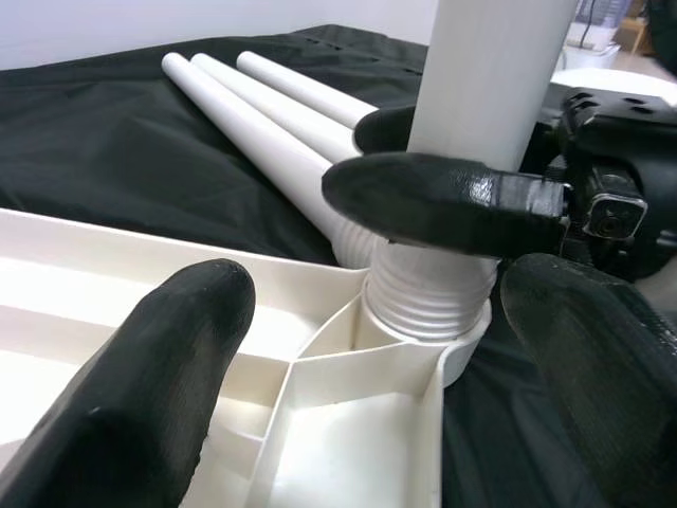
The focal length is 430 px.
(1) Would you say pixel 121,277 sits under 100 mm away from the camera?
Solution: no
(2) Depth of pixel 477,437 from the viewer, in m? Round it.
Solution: Roughly 0.15 m.
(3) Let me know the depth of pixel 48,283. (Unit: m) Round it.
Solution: It's roughly 0.18 m from the lens.
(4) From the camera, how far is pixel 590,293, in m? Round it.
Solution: That's 0.07 m.
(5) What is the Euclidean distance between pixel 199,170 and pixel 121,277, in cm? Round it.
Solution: It's about 10 cm.
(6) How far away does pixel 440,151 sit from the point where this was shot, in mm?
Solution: That's 121 mm.
